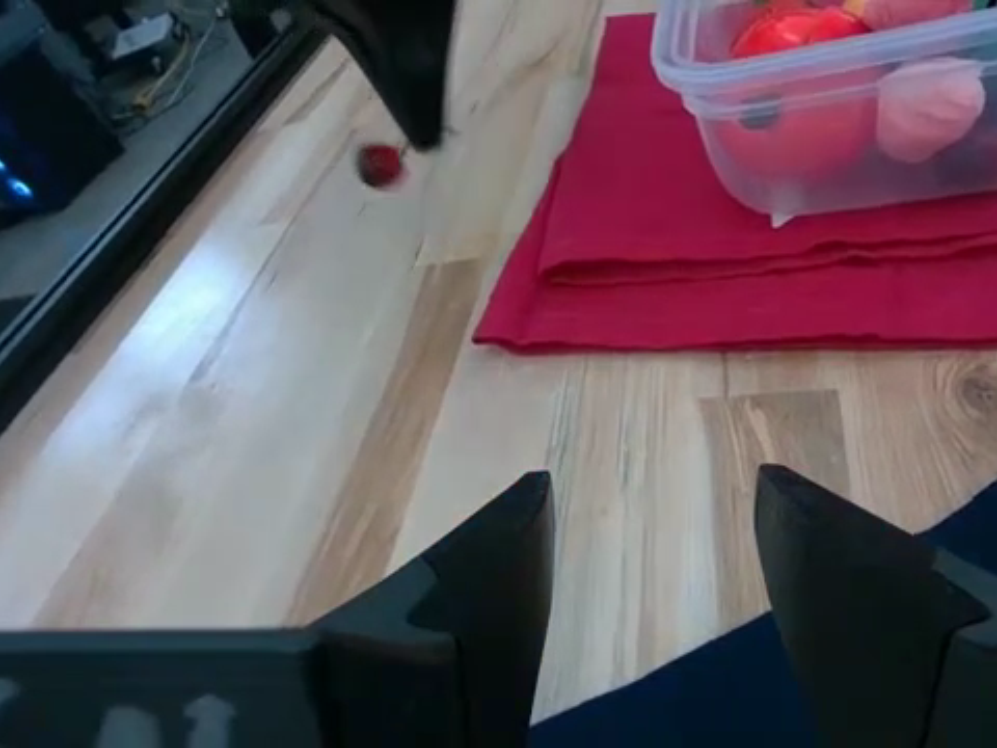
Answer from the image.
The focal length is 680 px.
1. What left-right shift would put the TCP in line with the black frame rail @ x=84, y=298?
0.277 metres to the left or so.
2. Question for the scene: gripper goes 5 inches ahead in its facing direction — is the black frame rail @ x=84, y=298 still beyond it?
Yes.
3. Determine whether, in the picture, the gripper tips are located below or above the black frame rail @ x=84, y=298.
The gripper tips appear below the black frame rail @ x=84, y=298 in the picture.
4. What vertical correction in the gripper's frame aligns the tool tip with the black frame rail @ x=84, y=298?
Move 0.023 metres down.
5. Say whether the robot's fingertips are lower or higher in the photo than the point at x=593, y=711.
In the photo, the robot's fingertips appear higher than the point at x=593, y=711.
